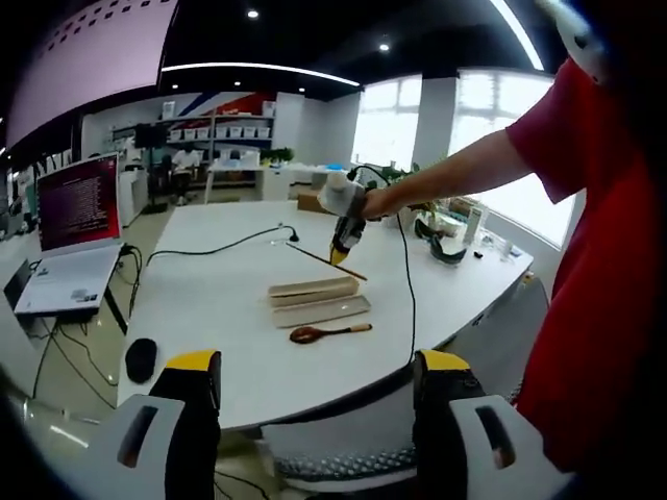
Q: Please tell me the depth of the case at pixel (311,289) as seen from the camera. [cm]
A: about 56.3 cm
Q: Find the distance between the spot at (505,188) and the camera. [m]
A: about 1.766 m
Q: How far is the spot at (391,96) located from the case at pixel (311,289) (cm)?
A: about 418.0 cm
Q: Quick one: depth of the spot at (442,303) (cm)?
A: about 58.0 cm
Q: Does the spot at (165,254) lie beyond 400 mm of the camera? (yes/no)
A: yes
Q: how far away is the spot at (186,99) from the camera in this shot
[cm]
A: about 388.4 cm
